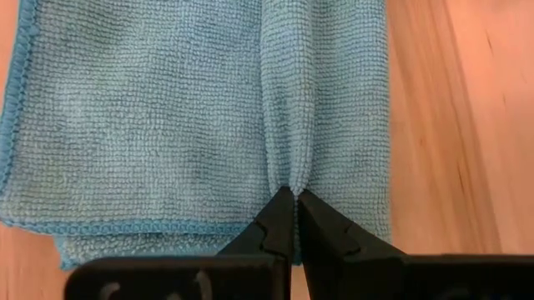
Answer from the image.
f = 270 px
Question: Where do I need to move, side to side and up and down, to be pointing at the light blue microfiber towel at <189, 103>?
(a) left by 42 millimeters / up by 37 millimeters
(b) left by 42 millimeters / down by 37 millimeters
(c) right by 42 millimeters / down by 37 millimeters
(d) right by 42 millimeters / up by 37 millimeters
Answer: (a)

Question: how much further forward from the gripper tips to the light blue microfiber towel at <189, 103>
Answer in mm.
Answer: 12 millimeters

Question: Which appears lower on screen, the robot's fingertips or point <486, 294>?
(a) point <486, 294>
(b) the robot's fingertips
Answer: (a)

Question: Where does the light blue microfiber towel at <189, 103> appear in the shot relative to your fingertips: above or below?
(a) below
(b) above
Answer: (b)

